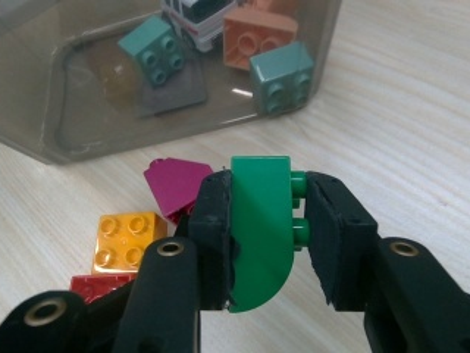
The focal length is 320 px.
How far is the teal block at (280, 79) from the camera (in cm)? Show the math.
True span: about 3.3 cm
Opposite edges: (252, 88), (311, 70)
Span in the image = sqrt((311 - 252)^2 + (88 - 70)^2) = 62 px
Distance = focal length * true span / span in the image = 320 * 3.3 / 62 = 17.0 cm
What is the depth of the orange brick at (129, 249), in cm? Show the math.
True span: about 3.0 cm
Opposite edges: (129, 214), (129, 272)
Span in the image = 272 - 214 = 58 px
Distance = focal length * true span / span in the image = 320 * 3.0 / 58 = 16.6 cm
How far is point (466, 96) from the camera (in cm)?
19.2
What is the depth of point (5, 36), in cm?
13.0
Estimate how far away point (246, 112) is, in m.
0.20
